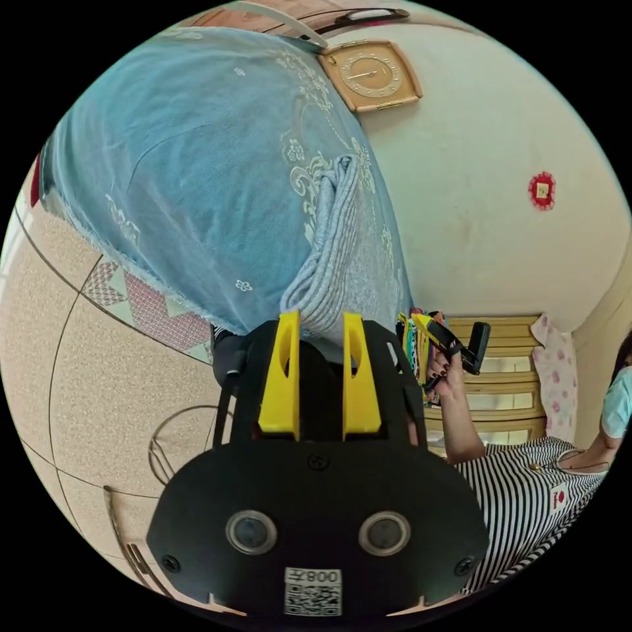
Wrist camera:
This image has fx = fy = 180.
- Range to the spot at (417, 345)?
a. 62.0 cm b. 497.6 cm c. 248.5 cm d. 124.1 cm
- a. 62.0 cm
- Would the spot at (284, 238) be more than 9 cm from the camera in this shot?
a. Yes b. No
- a. Yes
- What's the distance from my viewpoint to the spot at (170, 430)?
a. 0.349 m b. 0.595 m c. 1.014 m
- a. 0.349 m
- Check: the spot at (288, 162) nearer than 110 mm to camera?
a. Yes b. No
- b. No
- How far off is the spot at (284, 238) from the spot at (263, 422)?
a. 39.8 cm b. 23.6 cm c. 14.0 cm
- c. 14.0 cm
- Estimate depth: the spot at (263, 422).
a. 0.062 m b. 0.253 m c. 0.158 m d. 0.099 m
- a. 0.062 m
